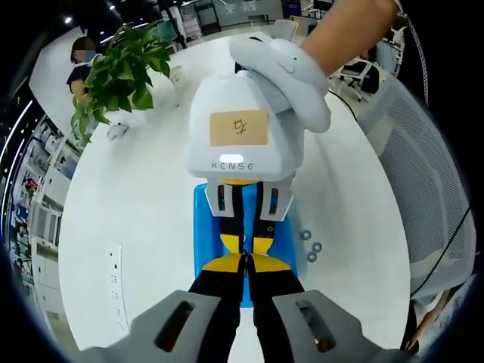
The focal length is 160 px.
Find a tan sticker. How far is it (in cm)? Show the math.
Location: (236, 128)
Edges: (210, 129), (267, 127)
Size in pixels = √((267 - 210)² + (129 - 127)²) = 57 px
True size ≈ 2.5 cm
Depth = focal length × true size / size in pixels = 160 × 2.5 / 57 = 7.0 cm
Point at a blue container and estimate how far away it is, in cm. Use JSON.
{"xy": [209, 247], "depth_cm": 21.1}
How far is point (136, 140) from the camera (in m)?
0.41
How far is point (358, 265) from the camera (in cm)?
17.4
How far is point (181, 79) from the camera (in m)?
0.50
